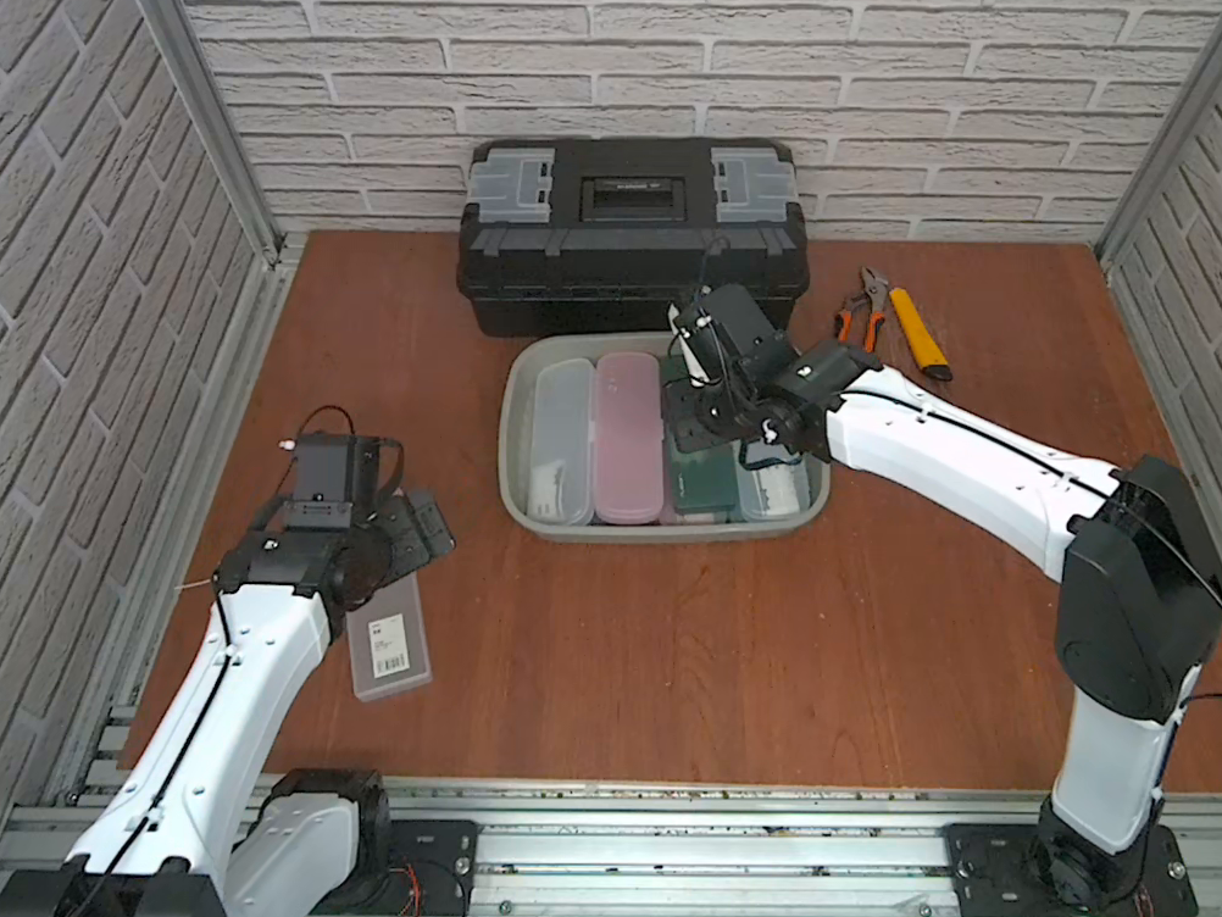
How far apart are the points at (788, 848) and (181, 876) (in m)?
0.54
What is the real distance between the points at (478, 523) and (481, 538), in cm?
1.9
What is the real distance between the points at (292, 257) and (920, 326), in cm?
85.8
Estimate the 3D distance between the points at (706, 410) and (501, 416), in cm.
30.1
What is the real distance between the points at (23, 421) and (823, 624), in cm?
76.9
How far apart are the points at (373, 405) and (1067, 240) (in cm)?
98.0
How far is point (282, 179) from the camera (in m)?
1.20
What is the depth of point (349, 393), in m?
1.08
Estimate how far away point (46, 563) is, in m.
0.82
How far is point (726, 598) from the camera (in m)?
0.92
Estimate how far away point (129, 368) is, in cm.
94.2
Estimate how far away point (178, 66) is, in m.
1.02
